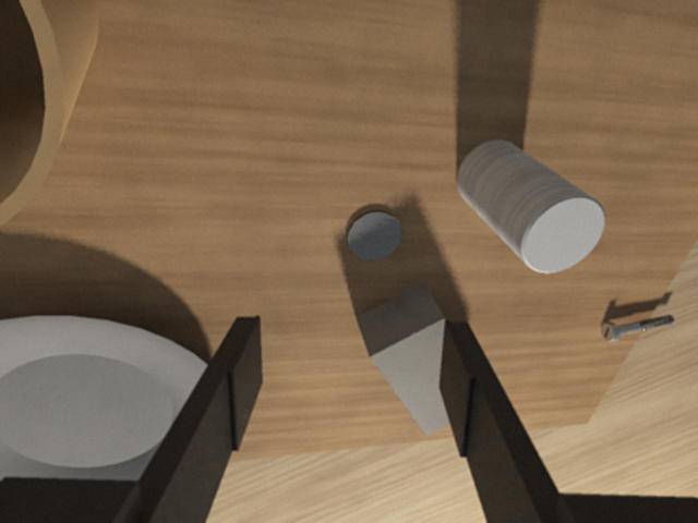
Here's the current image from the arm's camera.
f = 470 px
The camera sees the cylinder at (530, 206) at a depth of 15.7 cm.
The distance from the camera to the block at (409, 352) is 21.7 cm.
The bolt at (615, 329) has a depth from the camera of 27.1 cm.
